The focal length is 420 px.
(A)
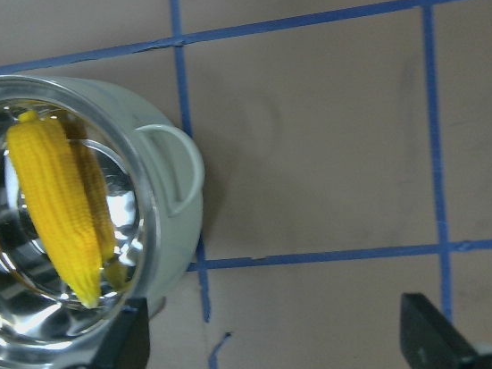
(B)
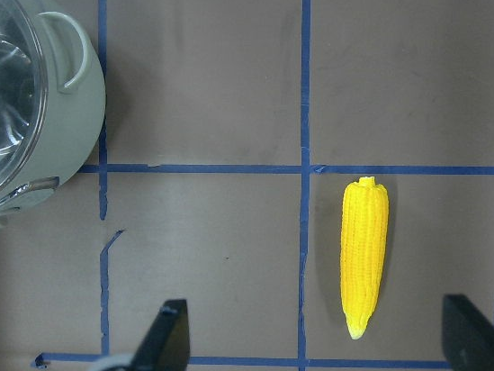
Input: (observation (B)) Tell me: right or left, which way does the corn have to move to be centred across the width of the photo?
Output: Left.
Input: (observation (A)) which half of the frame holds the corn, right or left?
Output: Left.
